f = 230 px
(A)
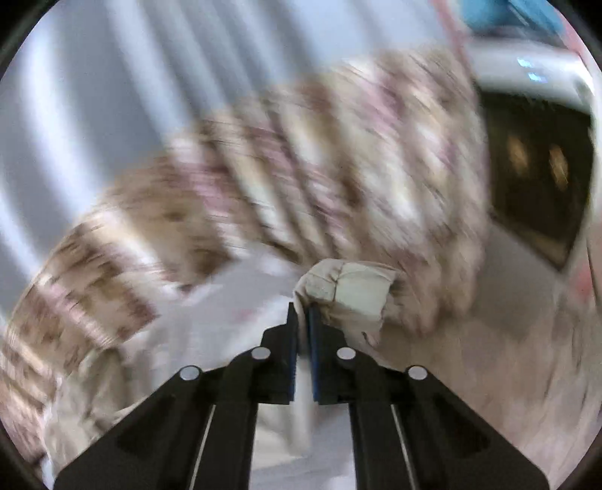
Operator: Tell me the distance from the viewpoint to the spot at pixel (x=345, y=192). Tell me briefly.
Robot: Roughly 0.514 metres from the viewpoint.
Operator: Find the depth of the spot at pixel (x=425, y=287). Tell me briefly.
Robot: 0.637 metres, roughly.
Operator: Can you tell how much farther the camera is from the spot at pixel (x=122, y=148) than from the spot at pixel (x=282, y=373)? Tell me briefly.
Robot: It's 0.209 metres deeper.
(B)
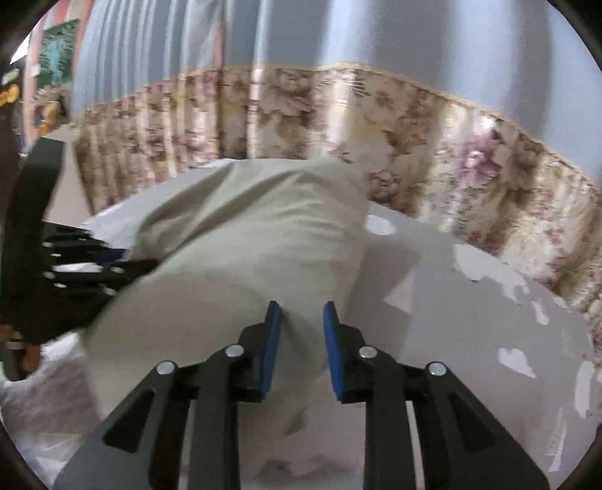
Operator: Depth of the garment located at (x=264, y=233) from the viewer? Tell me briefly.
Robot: Depth: 0.163 metres.
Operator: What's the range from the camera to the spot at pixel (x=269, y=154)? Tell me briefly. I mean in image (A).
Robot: It's about 0.397 metres away.
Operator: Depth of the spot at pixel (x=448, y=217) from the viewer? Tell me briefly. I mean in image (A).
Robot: 0.518 metres.
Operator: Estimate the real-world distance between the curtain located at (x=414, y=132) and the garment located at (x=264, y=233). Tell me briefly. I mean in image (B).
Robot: They're about 0.401 metres apart.
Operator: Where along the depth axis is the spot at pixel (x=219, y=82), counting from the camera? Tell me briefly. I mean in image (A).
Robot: It's roughly 0.291 metres from the lens.
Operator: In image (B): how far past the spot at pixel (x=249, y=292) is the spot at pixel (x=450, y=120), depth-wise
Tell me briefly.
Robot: The spot at pixel (x=450, y=120) sits 0.206 metres further back.
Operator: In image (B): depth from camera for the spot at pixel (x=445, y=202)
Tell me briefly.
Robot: 0.402 metres.
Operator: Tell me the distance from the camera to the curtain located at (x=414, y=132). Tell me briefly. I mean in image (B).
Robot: The curtain located at (x=414, y=132) sits about 0.383 metres away.
